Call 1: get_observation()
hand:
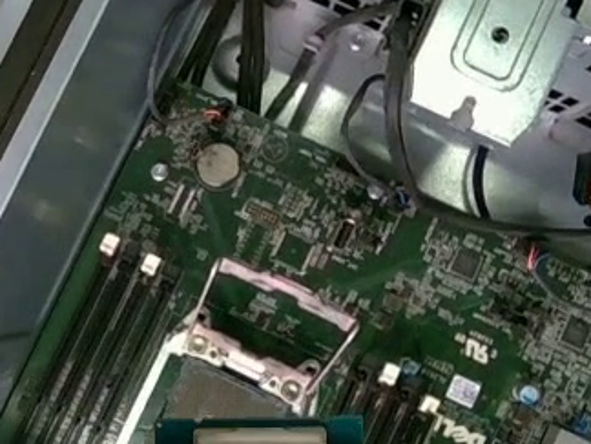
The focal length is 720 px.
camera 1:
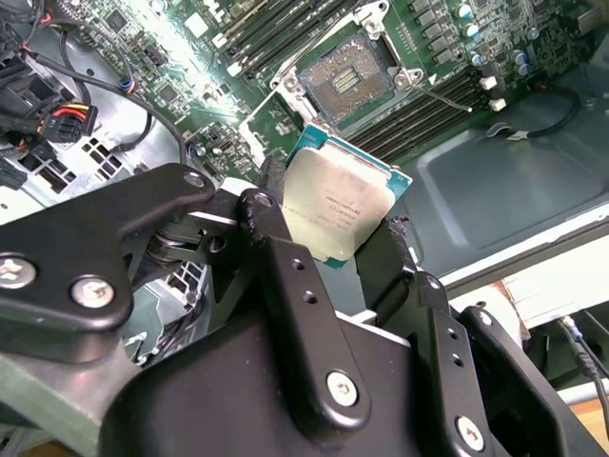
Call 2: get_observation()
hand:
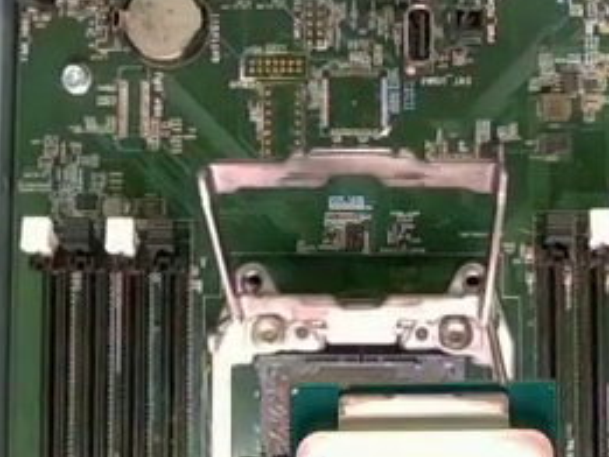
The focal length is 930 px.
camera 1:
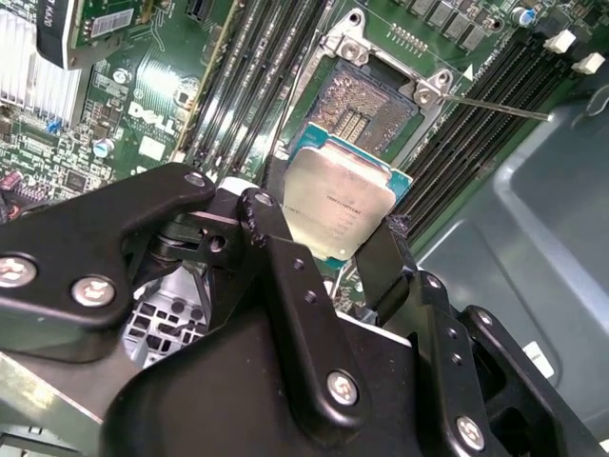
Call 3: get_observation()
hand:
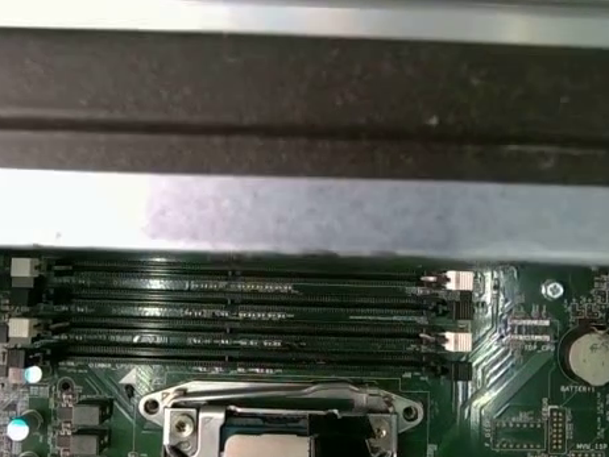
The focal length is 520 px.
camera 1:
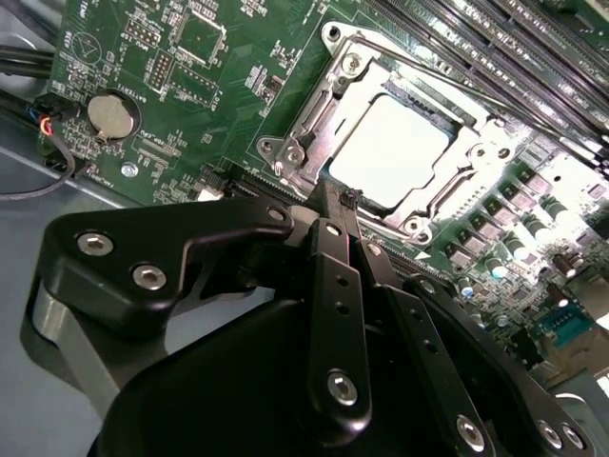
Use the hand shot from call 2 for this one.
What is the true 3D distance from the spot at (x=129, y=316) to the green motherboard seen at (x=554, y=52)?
It comes to 12.7 centimeters.
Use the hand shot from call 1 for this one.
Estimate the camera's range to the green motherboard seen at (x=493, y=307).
The camera is 34.0 centimeters from the green motherboard seen at (x=493, y=307).
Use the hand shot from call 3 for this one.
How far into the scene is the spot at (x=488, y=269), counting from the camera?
The camera is 19.3 centimeters from the spot at (x=488, y=269).
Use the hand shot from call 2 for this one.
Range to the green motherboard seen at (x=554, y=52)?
It's 23.0 centimeters away.
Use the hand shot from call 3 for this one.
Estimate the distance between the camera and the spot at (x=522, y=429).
Roughly 18.9 centimeters.
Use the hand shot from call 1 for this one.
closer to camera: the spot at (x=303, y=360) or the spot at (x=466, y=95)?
The nearer one is the spot at (x=466, y=95).
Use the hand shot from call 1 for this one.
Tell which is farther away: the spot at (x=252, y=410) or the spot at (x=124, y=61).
The spot at (x=252, y=410), by depth.
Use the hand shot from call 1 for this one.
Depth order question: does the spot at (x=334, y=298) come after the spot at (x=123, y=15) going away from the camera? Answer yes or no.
Yes.
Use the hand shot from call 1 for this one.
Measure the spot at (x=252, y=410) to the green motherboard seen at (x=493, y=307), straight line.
approx 11.9 centimeters
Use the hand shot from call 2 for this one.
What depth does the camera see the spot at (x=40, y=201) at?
That's 24.4 centimeters.
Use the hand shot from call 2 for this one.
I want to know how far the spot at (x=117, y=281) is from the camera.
23.8 centimeters.
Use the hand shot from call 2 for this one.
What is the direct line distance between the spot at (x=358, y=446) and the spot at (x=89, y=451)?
Somewhere around 11.2 centimeters.
